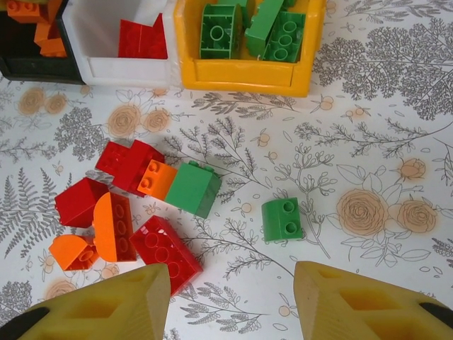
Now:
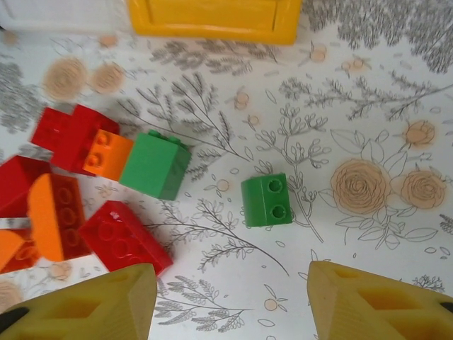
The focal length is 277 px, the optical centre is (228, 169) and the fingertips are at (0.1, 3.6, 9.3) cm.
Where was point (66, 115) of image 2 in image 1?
[126, 147]
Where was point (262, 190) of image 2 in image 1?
[278, 210]
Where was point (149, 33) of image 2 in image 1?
[195, 87]
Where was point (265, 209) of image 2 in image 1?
[280, 226]
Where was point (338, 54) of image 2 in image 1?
[343, 104]
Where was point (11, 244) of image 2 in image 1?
[77, 247]
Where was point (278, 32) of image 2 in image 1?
[294, 87]
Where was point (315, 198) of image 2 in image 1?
[323, 221]
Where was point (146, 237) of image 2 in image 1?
[182, 248]
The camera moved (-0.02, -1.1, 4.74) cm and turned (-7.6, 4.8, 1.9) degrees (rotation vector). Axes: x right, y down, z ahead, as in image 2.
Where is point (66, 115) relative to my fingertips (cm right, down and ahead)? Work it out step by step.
In image 1: (126, 147)
Lens distortion: small
Without the rotation = (126, 147) rotated by (7.6, -4.8, -1.9) degrees = (95, 112)
Parallax in x = 95 - 66 = 29 px
Pixels from centre = 95 - 228 = -133 px
Depth = (focal length × move right - pixels from centre × move ahead) / parallax = (277 × (-0.02) - (-133) × 4.74) / 29 = (-5.54 - (-630.42)) / 29 = 624.88 / 29 = 21.5 cm
Right of the camera ≈ -12.7 cm
Down from the camera ≈ -4.3 cm
From the fingertips = (right, down, depth) - fingertips = (-12.7, -4.3, 21.5) - (0.1, 3.6, 9.3) = (-12.8, -7.9, 12.2) cm
Between the fingers? no
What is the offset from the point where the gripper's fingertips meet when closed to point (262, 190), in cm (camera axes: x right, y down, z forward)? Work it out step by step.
In image 1: (278, 210)
Lens distortion: small
Without the rotation = (278, 210) rotated by (7.6, -4.8, -1.9) degrees = (255, 171)
Parallax in y = 171 - 190 = -19 px
Pixels from centre = 171 - 169 = 2 px
Depth = (focal length × move down - pixels from centre × move ahead) / parallax = (277 × (-1.1) - 2 × 4.74) / (-19) = (-304.7 - 9.48) / (-19) = -314.18 / (-19) = 16.5 cm
Right of the camera = (x - centre x) × depth / focal length = (262 - 228) × 16.5 / 277 = 2.0 cm
Down from the camera = (y - centre y) × depth / focal length = (190 - 169) × 16.5 / 277 = 1.3 cm
From the fingertips = (right, down, depth) - fingertips = (2.0, 1.3, 16.5) - (0.1, 3.6, 9.3) = (1.9, -2.3, 7.2) cm
Between the fingers? no
